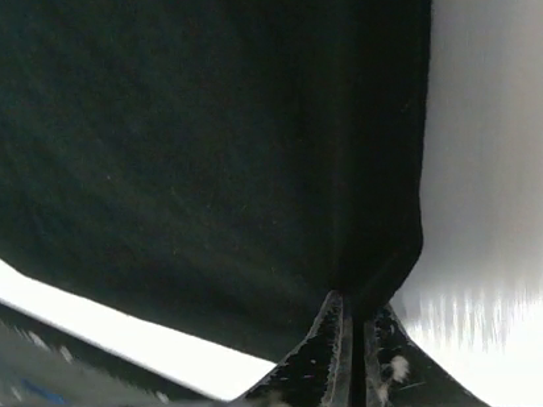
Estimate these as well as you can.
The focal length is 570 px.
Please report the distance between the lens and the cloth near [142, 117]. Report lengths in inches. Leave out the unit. 6.3
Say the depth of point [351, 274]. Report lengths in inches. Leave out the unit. 5.4
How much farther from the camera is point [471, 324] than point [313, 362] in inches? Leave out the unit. 1.5
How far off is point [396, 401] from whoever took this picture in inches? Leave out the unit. 2.9
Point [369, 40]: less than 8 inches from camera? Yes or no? Yes.
